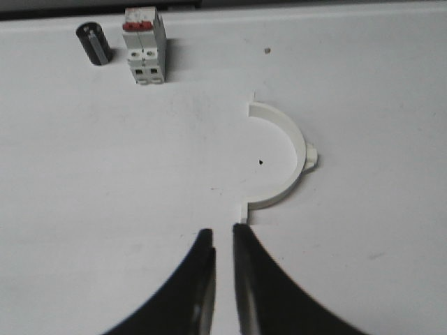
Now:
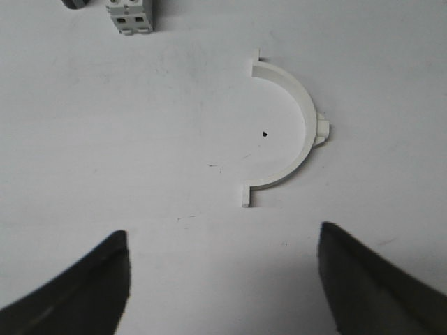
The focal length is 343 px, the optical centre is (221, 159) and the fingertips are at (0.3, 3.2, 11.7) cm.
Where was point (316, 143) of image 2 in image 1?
[306, 167]
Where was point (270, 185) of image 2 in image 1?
[266, 204]
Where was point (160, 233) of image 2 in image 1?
[164, 248]
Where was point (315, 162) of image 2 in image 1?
[306, 186]
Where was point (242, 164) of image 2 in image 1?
[240, 187]
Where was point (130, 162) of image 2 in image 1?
[140, 186]
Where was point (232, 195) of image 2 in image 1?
[231, 214]
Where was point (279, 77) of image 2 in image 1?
[272, 115]
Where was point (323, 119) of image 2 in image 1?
[311, 148]
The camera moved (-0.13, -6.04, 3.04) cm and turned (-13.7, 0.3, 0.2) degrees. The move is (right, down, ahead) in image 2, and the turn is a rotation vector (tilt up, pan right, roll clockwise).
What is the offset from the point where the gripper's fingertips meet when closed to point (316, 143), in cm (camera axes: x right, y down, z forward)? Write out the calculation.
Match in image 1: (306, 167)
Lens distortion: small
With the camera's turn undone = (306, 167) rotated by (13.7, -0.3, -0.2) degrees = (306, 84)
Shift in y = 84 − 143 = -59 px
Pixels from centre = 84 − 159 = -75 px
Depth = (focal length × move down − pixels from centre × move ahead) / shift = (343 × (-6.04) − (-75) × 3.04) / (-59) = (-2071.72 − (-228)) / (-59) = -1843.72 / (-59) = 31.2 cm
Right of the camera = (x − centre x) × depth / focal length = (316 − 221) × 31.2 / 343 = 8.6 cm
Down from the camera = (y − centre y) × depth / focal length = (143 − 159) × 31.2 / 343 = -1.5 cm
Offset = (right, down, depth) − fingertips = (8.6, -1.5, 31.2) − (0.3, 3.2, 11.7) = (8.3, -4.7, 19.5) cm
Is that point where the fingertips would close? no
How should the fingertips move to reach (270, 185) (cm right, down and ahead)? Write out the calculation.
Match in image 1: (266, 204)
Lens distortion: small
With the camera's turn undone = (266, 204) rotated by (13.7, -0.3, -0.2) degrees = (264, 121)
Shift in y = 121 − 185 = -64 px
Pixels from centre = 121 − 159 = -38 px
Depth = (focal length × move down − pixels from centre × move ahead) / shift = (343 × (-6.04) − (-38) × 3.04) / (-64) = (-2071.72 − (-115.52)) / (-64) = -1956.2 / (-64) = 30.6 cm
Right of the camera = (x − centre x) × depth / focal length = (270 − 221) × 30.6 / 343 = 4.4 cm
Down from the camera = (y − centre y) × depth / focal length = (185 − 159) × 30.6 / 343 = 2.3 cm
Offset = (right, down, depth) − fingertips = (4.4, 2.3, 30.6) − (0.3, 3.2, 11.7) = (4.1, -0.9, 18.9) cm
Is that point where the fingertips would close? no
